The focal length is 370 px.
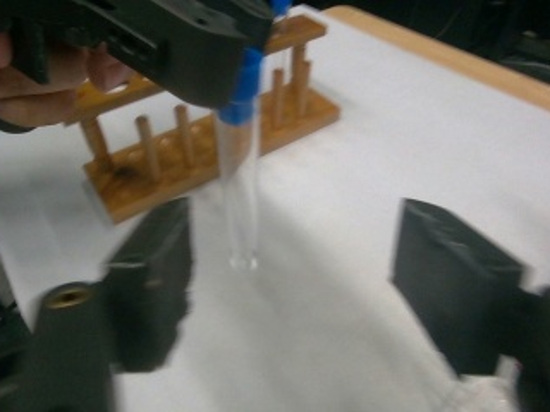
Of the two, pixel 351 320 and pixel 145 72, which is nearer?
pixel 145 72

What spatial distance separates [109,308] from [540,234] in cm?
32.1

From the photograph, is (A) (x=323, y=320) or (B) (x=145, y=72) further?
(A) (x=323, y=320)

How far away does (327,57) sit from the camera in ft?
1.571

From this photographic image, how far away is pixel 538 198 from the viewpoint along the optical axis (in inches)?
12.51

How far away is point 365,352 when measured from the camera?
0.742 ft

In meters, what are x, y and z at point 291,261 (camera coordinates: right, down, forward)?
(0.011, 0.040, 0.268)

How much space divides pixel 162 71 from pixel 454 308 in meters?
0.092

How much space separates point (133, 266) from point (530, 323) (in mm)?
72

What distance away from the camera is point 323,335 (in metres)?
0.233

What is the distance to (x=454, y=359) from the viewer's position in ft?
0.263

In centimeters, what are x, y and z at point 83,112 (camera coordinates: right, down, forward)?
(-13.1, -6.4, 24.7)

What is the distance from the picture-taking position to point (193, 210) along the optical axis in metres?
0.300

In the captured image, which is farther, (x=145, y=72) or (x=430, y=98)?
(x=430, y=98)

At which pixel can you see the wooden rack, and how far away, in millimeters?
(186, 146), 293 millimeters

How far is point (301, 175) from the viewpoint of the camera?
0.329 metres

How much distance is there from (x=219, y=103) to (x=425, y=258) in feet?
0.218

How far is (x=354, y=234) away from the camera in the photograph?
0.941 feet
